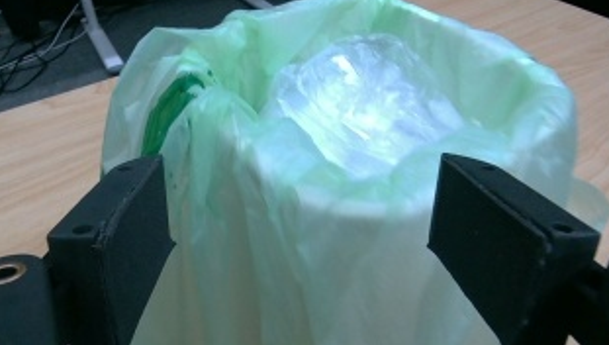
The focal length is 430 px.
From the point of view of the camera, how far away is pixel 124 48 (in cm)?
176.2

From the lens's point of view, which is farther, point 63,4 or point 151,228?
point 63,4

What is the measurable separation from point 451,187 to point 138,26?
2.080m

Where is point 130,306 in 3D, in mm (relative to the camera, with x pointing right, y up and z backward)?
(-33, -25, -76)

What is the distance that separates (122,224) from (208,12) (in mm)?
2129

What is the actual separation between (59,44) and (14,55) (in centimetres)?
18.4

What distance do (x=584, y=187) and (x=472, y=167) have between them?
0.301 m

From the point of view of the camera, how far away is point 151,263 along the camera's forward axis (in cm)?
8.8

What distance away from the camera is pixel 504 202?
82 mm

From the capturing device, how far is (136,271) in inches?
3.13

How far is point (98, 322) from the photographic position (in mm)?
70

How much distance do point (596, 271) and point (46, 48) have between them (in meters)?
2.082

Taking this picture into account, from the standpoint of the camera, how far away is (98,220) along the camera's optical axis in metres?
0.072

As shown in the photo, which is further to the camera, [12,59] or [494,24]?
[12,59]

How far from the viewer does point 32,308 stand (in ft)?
0.186

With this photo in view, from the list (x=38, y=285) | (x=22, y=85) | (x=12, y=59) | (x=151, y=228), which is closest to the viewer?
(x=38, y=285)

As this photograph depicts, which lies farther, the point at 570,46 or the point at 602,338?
the point at 570,46

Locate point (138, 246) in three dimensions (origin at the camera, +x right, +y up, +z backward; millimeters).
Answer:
(-33, -15, -81)

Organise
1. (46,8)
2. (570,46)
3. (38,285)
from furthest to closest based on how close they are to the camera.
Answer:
(46,8) → (570,46) → (38,285)

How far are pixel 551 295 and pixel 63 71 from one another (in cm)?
188.8

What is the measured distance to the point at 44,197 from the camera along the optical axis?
1.023ft

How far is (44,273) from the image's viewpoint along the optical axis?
64 mm

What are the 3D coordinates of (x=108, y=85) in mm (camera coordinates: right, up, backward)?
(-203, 90, -424)
